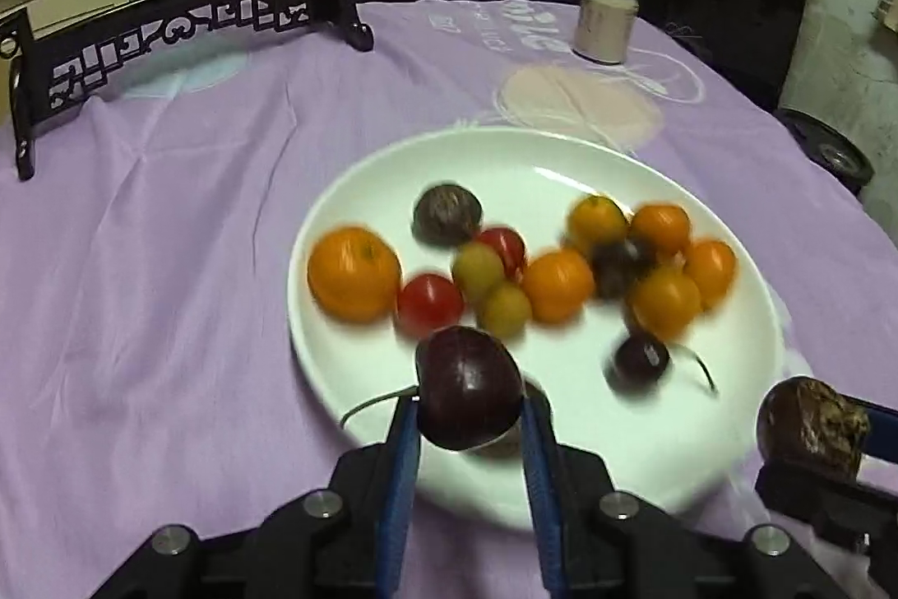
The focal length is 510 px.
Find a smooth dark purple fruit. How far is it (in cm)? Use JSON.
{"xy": [468, 387], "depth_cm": 11.0}
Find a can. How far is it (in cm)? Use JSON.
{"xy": [604, 21], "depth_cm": 49.2}
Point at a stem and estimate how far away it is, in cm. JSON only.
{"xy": [705, 370], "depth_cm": 23.9}
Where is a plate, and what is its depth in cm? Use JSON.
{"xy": [550, 162], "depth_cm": 33.1}
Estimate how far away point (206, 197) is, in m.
0.303
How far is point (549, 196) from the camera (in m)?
0.321
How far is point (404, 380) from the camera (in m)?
0.223
